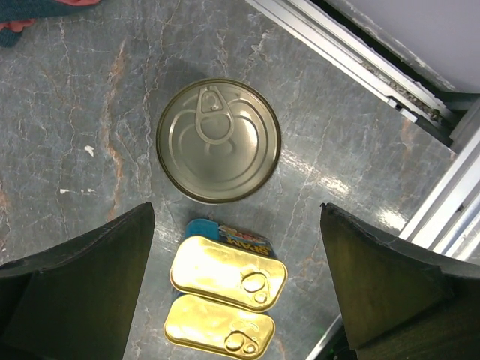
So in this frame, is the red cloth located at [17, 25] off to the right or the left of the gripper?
Left
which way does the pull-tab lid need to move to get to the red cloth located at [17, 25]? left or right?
Left
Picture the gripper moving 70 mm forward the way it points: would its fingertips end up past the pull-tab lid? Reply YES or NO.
YES
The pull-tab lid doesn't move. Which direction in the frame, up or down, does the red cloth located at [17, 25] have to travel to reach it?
Down
